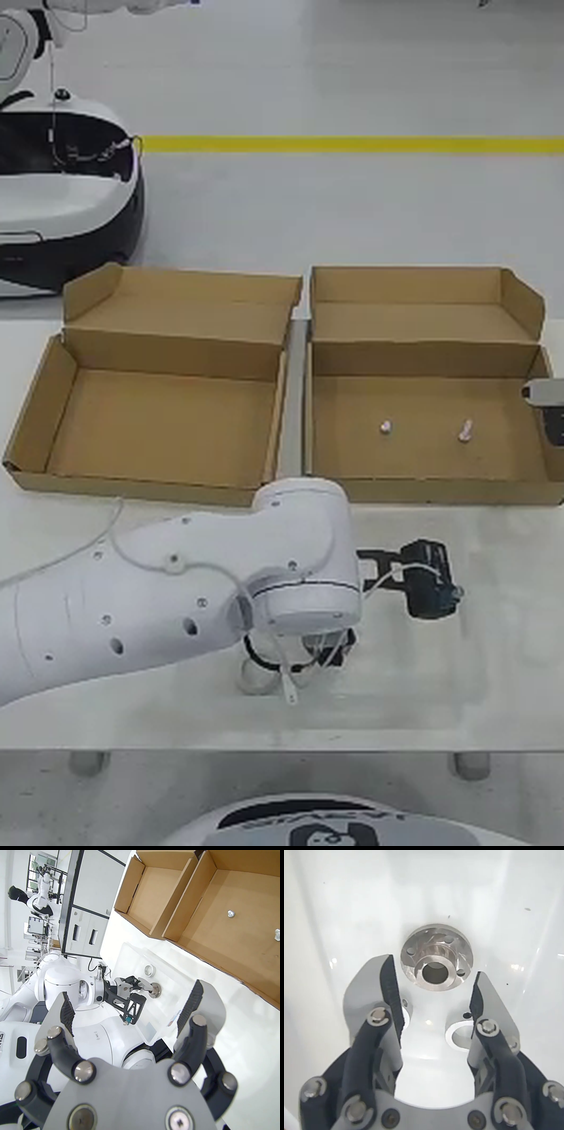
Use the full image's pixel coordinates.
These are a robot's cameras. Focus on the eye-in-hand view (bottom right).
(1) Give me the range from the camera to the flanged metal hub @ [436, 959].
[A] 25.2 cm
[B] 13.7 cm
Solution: [B]
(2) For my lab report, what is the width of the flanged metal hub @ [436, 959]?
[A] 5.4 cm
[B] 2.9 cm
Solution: [A]
